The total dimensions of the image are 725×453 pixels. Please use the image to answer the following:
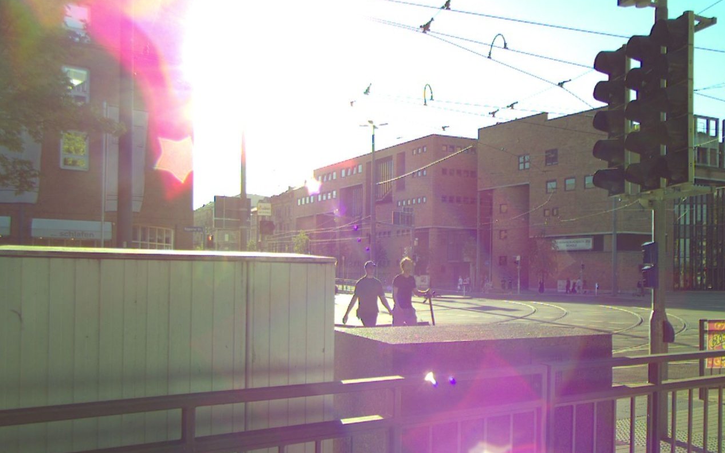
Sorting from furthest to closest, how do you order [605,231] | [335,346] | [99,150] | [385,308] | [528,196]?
[528,196] → [605,231] → [99,150] → [335,346] → [385,308]

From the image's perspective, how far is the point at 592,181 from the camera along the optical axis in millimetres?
5294

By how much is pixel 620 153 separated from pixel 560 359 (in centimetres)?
585

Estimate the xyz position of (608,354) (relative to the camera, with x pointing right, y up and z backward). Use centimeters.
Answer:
(486, -242, -1086)

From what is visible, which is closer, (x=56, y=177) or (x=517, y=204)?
(x=56, y=177)

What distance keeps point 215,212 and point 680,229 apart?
55.1 m

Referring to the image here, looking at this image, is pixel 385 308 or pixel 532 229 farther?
pixel 532 229

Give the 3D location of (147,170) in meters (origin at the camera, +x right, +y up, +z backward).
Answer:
(-10.14, 2.51, -27.26)

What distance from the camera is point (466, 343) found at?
12392mm

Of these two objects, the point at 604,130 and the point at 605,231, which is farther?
the point at 605,231

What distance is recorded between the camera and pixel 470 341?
12505mm

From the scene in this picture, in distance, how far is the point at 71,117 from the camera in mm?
13151

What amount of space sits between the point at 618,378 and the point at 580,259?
2092 inches

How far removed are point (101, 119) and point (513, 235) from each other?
64.7 m

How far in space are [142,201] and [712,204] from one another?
62848 millimetres

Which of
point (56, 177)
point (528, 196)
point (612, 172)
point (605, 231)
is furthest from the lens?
point (528, 196)

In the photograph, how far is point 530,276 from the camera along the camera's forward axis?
69.5m

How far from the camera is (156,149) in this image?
27502mm

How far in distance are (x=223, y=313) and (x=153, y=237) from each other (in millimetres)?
8016

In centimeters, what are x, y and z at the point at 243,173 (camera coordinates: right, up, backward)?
(-682, 289, -3294)

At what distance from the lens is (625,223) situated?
6139 centimetres

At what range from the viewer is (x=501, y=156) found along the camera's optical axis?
245 feet

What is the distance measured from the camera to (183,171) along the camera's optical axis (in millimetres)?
27993
